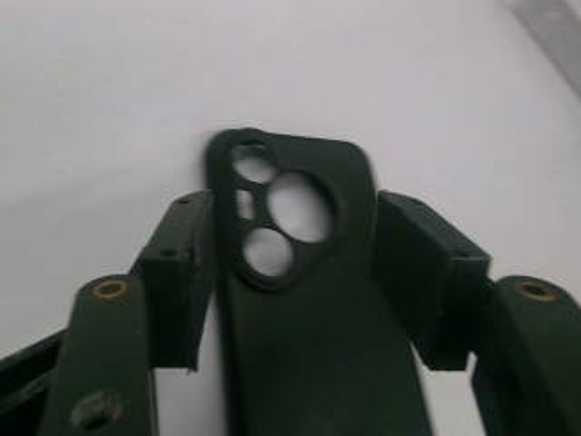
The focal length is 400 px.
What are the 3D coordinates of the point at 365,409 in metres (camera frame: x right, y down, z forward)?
(0.026, 0.066, 0.138)

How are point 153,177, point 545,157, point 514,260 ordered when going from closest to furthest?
point 153,177
point 514,260
point 545,157

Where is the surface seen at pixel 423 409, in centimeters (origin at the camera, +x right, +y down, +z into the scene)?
(4.9, 7.1, 15.0)

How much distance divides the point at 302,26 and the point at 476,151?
12.3 cm

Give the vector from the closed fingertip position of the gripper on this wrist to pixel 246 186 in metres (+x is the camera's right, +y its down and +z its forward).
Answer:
(-0.016, -0.014, 0.036)

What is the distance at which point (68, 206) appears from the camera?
125mm

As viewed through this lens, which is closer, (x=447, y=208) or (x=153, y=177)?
(x=153, y=177)

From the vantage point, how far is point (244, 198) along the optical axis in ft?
0.492

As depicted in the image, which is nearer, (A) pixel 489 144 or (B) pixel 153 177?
(B) pixel 153 177

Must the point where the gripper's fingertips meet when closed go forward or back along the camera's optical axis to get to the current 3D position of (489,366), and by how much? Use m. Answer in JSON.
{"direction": "back", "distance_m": 0.039}

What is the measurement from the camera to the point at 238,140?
0.154 m

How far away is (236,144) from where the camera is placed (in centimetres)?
15.3

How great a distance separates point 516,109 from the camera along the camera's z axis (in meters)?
0.276

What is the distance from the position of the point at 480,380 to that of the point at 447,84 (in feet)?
0.708

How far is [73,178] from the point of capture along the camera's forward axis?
128 mm

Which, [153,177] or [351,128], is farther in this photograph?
[351,128]

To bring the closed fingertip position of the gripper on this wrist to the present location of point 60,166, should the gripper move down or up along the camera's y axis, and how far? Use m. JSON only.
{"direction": "up", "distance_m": 0.020}

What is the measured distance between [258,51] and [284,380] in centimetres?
14.6

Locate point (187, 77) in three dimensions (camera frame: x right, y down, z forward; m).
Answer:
(-0.044, -0.060, 0.164)

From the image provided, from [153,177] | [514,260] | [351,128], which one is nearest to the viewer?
[153,177]

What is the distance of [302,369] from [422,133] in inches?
5.85

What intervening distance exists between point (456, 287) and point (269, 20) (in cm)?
17.2

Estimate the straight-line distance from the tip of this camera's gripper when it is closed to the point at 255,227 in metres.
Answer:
0.034

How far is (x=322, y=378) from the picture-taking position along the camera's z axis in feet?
0.443

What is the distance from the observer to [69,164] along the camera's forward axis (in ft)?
0.425

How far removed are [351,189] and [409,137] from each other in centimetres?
6.5

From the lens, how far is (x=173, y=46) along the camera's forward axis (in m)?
0.166
